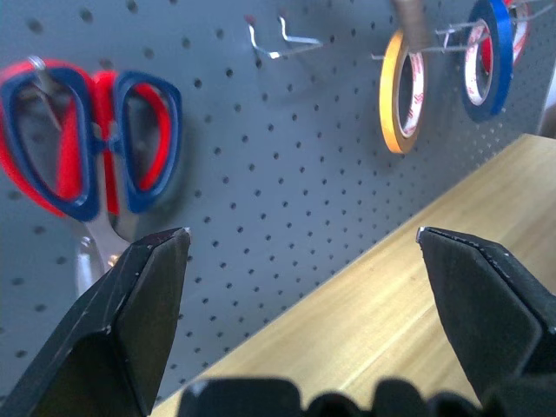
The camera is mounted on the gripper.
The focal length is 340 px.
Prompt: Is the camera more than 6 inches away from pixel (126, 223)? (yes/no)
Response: Yes

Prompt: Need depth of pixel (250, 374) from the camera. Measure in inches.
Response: 12.4

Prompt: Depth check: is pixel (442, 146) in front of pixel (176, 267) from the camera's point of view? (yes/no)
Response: No

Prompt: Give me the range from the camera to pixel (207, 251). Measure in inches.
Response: 10.7

